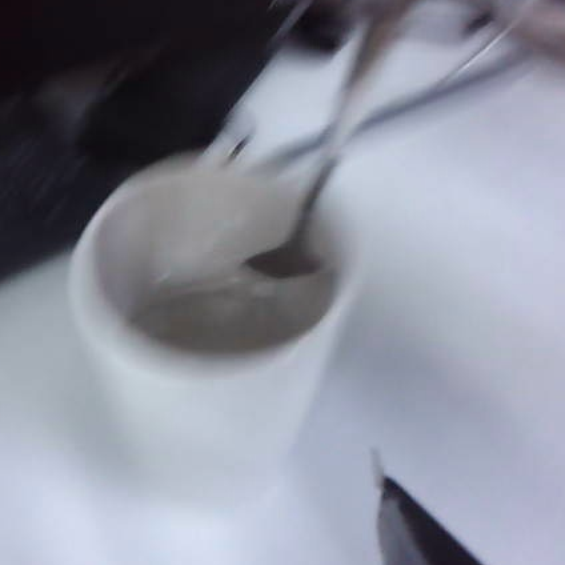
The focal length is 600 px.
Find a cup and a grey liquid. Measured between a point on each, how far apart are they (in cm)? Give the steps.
Cup: at (205, 421), depth ≈ 17.7 cm
Grey liquid: at (235, 316), depth ≈ 24.5 cm
Difference across the image ≈ 2.8 cm
Depth difference = 24.5 - 17.7 = 6.8 cm
Total distance = sqrt(difference across the image^2 + depth difference^2) = sqrt(2.8^2 + 6.8^2) = 7.4 cm
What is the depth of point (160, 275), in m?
0.227
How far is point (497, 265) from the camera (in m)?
0.338
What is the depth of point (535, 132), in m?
0.408
